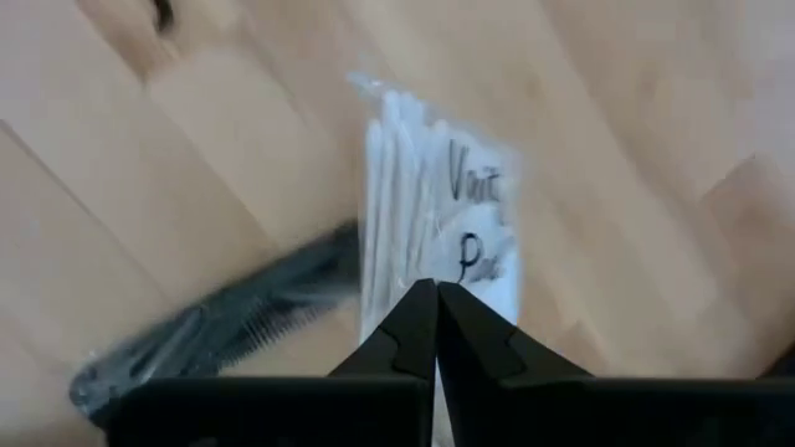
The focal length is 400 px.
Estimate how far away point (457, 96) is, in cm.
17.1
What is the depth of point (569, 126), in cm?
18.3
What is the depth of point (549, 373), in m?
0.059
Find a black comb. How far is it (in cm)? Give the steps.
Location: (213, 329)
Edge pixels: (78, 408), (360, 252)
Size in pixels = √((360 − 78)² + (408 − 252)²) = 322 px
Real size ≈ 12.0 cm
Depth = focal length × real size / size in pixels = 400 × 12.0 / 322 = 14.9 cm
